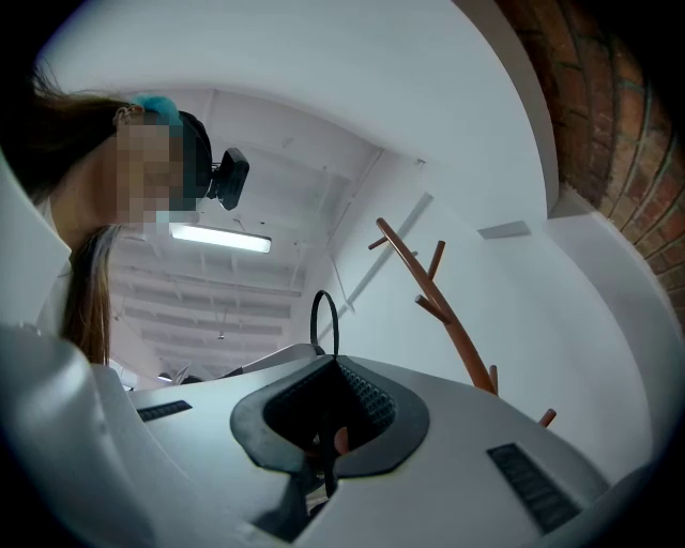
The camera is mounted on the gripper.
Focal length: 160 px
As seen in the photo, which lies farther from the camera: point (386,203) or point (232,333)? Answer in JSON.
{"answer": "point (232,333)"}
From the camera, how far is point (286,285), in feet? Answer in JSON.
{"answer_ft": 9.4}
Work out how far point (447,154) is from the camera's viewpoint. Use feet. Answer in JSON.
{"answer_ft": 1.8}
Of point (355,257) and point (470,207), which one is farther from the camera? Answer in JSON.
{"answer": "point (355,257)"}
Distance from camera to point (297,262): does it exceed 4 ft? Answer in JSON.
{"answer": true}
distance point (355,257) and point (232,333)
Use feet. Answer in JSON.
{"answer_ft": 12.7}
